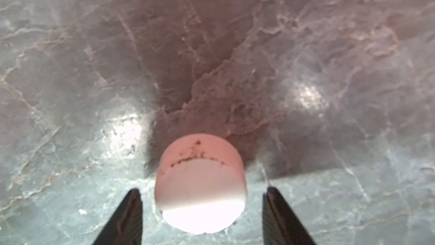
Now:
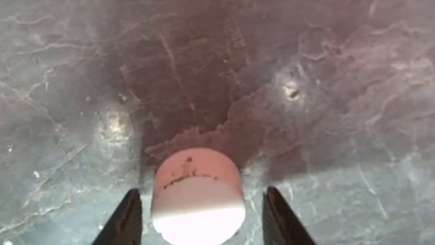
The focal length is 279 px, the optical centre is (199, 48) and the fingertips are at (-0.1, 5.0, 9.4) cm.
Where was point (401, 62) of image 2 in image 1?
[361, 33]
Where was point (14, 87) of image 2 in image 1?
out of view
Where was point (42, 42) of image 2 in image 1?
[12, 28]
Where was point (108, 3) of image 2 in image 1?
out of view
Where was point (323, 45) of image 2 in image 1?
[278, 18]
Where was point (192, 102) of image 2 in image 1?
[156, 82]
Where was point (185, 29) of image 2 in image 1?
[141, 8]
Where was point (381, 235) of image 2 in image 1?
[365, 219]
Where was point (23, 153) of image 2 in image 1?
[3, 136]
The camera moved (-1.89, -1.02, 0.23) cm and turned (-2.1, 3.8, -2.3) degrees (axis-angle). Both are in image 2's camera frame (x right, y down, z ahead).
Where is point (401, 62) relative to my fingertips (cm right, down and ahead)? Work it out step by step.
Match in image 1: (361, 33)
Lens distortion: small
With the camera's turn undone = (361, 33) rotated by (2.1, -3.8, 2.3) degrees = (338, 29)
Disparity in x = 338 − 401 = -63 px
Pixels from centre = 338 − 199 = 139 px
Depth = (focal length × move right − pixels from centre × move ahead) ÷ disparity = (279 × (-1.89) − 139 × 0.23) ÷ (-63) = (-527.31 − 31.97) ÷ (-63) = -559.28 ÷ (-63) = 8.9 cm
Right of the camera = (x − centre x) × depth ÷ focal length = (401 − 199) × 8.9 ÷ 279 = 6.4 cm
Down from the camera = (y − centre y) × depth ÷ focal length = (62 − 48) × 8.9 ÷ 279 = 0.4 cm
From the fingertips = (right, down, depth) − fingertips = (6.4, 0.4, 8.9) − (-0.1, 5.0, 9.4) = (6.5, -4.6, -0.5) cm
Between the fingers? no
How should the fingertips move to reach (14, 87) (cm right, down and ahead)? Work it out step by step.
Match in image 1: out of view, so can't triangulate
Depth ≈ 8.7 cm
Right of the camera = (x − centre x) × depth ÷ focal length = (14 − 199) × 8.7 ÷ 279 = -5.8 cm
Down from the camera = (y − centre y) × depth ÷ focal length = (87 − 48) × 8.7 ÷ 279 = 1.2 cm
From the fingertips = (right, down, depth) − fingertips = (-5.8, 1.2, 8.7) − (-0.1, 5.0, 9.4) = (-5.7, -3.8, -0.7) cm
Between the fingers? no
